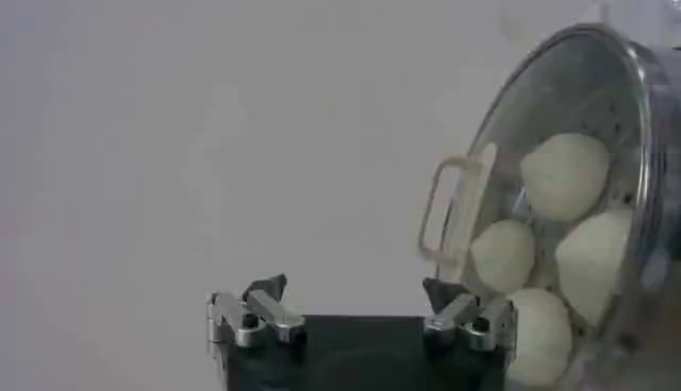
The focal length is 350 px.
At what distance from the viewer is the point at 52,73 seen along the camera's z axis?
0.618 metres

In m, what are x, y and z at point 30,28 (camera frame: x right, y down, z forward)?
(-0.540, -0.295, 0.614)

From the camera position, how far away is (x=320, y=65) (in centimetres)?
61.1

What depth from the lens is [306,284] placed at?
610mm

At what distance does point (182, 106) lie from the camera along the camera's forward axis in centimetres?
62.0

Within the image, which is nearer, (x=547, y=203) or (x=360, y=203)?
(x=547, y=203)

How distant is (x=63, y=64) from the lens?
61.8 centimetres

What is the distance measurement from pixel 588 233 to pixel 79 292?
75.3 cm

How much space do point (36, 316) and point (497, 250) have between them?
2.506 feet

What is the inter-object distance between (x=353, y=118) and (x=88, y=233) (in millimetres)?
513

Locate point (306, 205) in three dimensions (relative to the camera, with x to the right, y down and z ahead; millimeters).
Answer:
(-55, 17, 615)

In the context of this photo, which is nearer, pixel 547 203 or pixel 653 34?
pixel 547 203

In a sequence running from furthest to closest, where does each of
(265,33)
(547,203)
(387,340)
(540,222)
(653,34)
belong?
1. (265,33)
2. (653,34)
3. (540,222)
4. (547,203)
5. (387,340)

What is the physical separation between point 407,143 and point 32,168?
66.4cm

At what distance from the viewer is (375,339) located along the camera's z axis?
0.424ft

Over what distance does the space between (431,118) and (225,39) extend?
0.388 m

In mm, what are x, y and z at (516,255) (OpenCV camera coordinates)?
(172, 58, 338)

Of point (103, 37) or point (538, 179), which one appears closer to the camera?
point (538, 179)

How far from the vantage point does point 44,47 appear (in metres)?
0.616

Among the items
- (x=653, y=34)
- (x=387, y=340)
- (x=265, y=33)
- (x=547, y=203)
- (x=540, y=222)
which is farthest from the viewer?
(x=265, y=33)

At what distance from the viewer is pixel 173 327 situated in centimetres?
61.6

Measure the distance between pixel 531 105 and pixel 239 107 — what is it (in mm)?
463

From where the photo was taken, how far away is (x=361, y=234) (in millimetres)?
610
